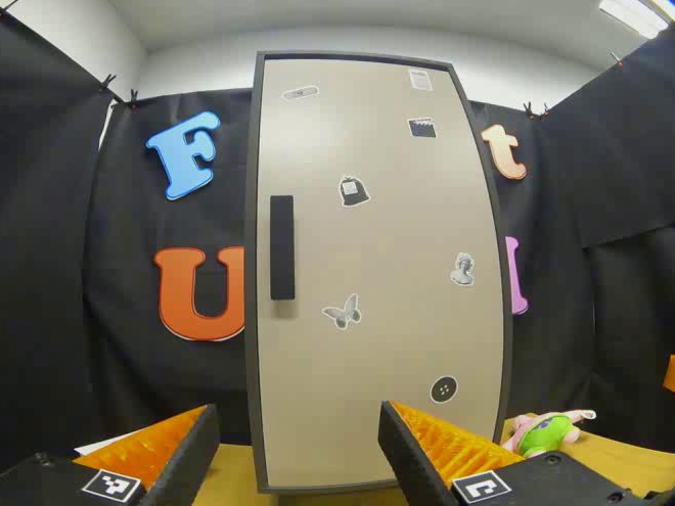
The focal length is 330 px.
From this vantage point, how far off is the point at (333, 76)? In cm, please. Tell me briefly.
Somewhere near 50.4 cm.

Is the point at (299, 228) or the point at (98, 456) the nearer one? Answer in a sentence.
The point at (98, 456) sits closer.

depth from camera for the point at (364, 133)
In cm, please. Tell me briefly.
48.2 cm.

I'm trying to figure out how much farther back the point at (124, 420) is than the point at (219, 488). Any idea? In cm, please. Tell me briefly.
By about 23.5 cm.

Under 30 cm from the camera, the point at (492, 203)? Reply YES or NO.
NO

